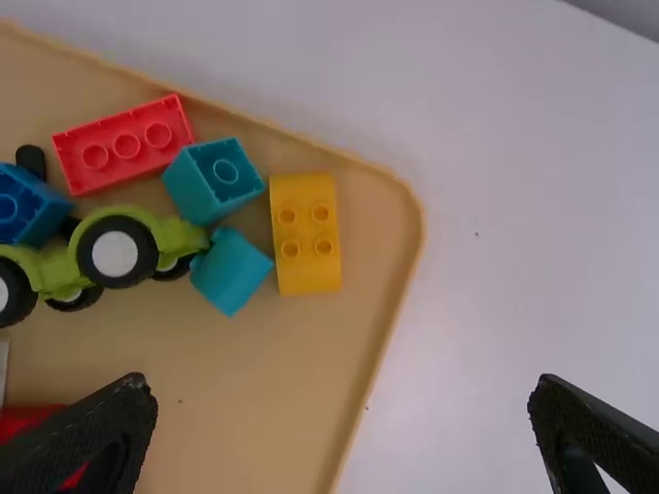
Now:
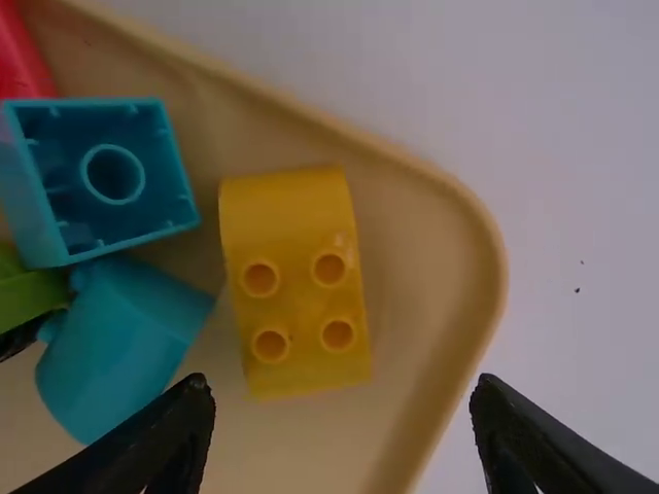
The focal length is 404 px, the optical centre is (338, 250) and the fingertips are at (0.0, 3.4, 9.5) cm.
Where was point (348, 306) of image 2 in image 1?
[330, 233]
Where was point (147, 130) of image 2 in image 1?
[234, 150]
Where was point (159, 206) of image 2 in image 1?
[246, 183]
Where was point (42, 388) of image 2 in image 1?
[202, 289]
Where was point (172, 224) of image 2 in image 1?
[254, 189]
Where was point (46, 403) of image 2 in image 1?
[206, 297]
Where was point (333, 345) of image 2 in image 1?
[321, 252]
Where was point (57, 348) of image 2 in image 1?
[202, 269]
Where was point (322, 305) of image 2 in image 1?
[316, 232]
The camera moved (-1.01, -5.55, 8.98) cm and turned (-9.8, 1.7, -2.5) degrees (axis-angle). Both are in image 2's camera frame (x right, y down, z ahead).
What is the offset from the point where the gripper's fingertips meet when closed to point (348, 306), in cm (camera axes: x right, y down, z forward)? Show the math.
Same point in image 1: (330, 233)
Lens distortion: small
Without the rotation = (330, 233) rotated by (9.8, -1.7, 2.5) degrees = (320, 162)
Disparity in y = 162 - 306 = -144 px
Pixels from centre = 162 - 250 = -88 px
Depth = (focal length * move down - pixels from centre * move ahead) / disparity = (404 * (-5.55) - (-88) * 8.98) / (-144) = (-2242.2 - (-790.24)) / (-144) = -1451.96 / (-144) = 10.1 cm
Right of the camera = (x - centre x) * depth / focal length = (348 - 338) * 10.1 / 404 = 0.2 cm
Down from the camera = (y - centre y) * depth / focal length = (306 - 250) * 10.1 / 404 = 1.4 cm
From the fingertips = (right, down, depth) - fingertips = (0.2, 1.4, 10.1) - (0.0, 3.4, 9.5) = (0.2, -2.0, 0.6) cm
Between the fingers? maybe
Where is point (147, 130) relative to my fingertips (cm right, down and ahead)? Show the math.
Same point in image 1: (234, 150)
Lens distortion: small
Without the rotation = (234, 150) rotated by (9.8, -1.7, 2.5) degrees = (221, 66)
Disparity in x = 221 - 147 = 74 px
Pixels from centre = 221 - 338 = -117 px
Depth = (focal length * move right - pixels from centre * move ahead) / disparity = (404 * (-1.01) - (-117) * 8.98) / 74 = (-408.04 - (-1050.66)) / 74 = 642.62 / 74 = 8.7 cm
Right of the camera = (x - centre x) * depth / focal length = (147 - 338) * 8.7 / 404 = -4.1 cm
Down from the camera = (y - centre y) * depth / focal length = (130 - 250) * 8.7 / 404 = -2.6 cm
From the fingertips = (right, down, depth) - fingertips = (-4.1, -2.6, 8.7) - (0.0, 3.4, 9.5) = (-4.1, -6.0, -0.8) cm
Between the fingers? no
